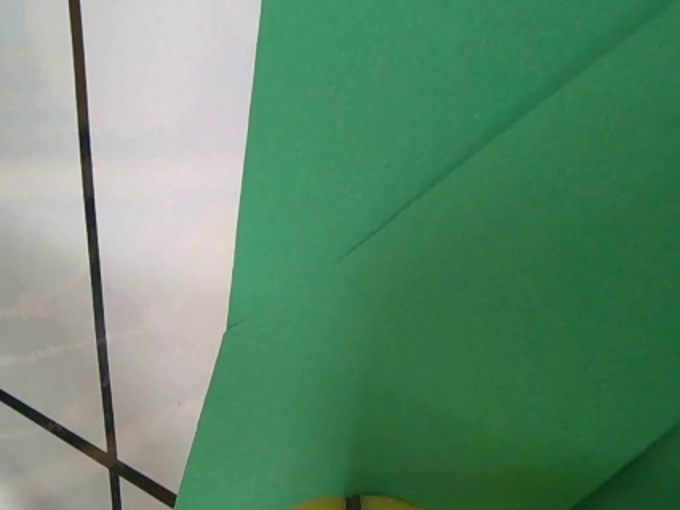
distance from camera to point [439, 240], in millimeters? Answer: 75 mm
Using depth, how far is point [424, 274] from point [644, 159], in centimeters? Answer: 2.8 cm
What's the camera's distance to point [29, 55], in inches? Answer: 5.1 in
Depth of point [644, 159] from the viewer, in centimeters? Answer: 6.0 cm
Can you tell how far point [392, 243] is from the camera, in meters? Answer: 0.079 m
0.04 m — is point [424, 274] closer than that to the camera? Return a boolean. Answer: false
